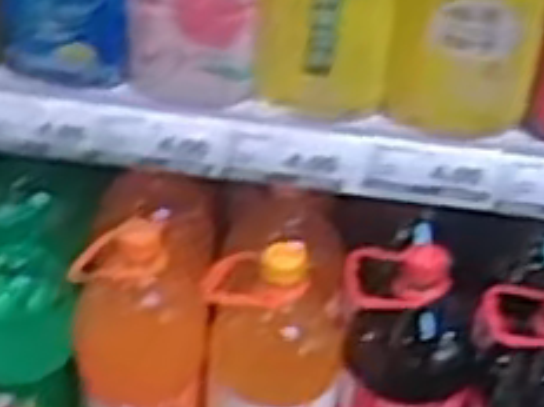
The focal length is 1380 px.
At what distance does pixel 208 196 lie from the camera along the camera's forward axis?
106.1 centimetres

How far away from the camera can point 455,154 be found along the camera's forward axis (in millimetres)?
955

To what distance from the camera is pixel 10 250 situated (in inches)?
41.58

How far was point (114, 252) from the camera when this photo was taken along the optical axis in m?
1.008

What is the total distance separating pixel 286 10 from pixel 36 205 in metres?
0.323

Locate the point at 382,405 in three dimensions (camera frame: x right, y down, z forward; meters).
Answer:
(0.082, 0.150, 1.026)

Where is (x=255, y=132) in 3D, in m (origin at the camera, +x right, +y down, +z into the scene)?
(-0.012, -0.049, 0.969)

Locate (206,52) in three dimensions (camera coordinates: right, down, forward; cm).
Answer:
(-4.5, -10.2, 94.0)

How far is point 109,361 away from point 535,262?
347mm

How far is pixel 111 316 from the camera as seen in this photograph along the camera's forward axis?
104.5cm

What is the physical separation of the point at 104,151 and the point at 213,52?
0.405ft

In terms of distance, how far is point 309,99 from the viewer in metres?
0.950

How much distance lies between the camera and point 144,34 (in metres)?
0.941

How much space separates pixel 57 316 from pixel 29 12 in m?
0.249

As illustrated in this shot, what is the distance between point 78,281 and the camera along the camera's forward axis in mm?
1033

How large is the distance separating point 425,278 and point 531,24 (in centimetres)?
20.3

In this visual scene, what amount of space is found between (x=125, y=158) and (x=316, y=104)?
0.150 meters

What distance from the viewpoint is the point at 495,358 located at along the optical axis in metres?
1.059
